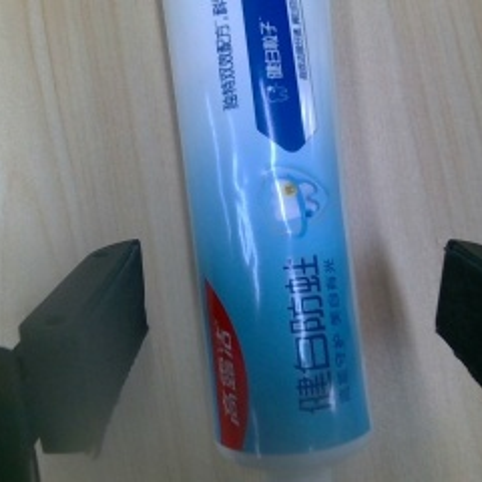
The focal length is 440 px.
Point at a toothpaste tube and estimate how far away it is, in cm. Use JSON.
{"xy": [252, 53], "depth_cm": 10.0}
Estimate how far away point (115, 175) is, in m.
0.128
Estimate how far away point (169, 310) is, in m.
0.127
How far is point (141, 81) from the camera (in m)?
0.129
